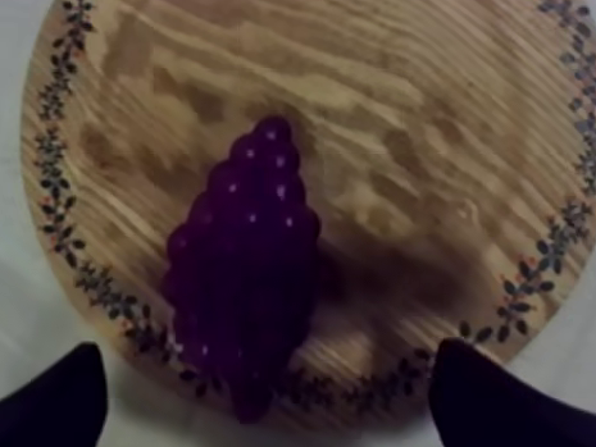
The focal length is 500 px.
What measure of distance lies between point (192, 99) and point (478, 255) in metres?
0.18

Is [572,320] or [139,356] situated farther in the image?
[139,356]

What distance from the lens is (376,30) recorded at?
0.815 ft

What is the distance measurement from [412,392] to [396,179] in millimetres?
121

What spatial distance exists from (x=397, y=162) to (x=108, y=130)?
0.560ft

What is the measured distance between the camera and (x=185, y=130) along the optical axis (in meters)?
0.27

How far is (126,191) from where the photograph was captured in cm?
28.5

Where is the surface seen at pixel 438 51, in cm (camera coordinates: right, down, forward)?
(7.6, -9.1, 24.5)

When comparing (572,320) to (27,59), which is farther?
(27,59)

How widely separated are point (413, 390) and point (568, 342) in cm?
9.6

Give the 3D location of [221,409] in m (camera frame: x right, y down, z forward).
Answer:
(-0.047, 0.116, 0.291)

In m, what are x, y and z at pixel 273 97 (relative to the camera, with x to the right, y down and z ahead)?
(-0.013, -0.068, 0.263)

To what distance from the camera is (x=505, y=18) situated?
236 millimetres

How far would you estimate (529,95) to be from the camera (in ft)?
0.79

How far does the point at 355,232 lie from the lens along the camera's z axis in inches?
10.41

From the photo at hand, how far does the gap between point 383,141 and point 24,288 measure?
0.26 m

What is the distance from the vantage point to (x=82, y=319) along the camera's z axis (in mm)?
299

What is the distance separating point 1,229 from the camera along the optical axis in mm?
306

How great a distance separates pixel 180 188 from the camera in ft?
0.92

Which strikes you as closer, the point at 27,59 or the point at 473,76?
the point at 473,76

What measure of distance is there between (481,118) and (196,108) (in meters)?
0.16
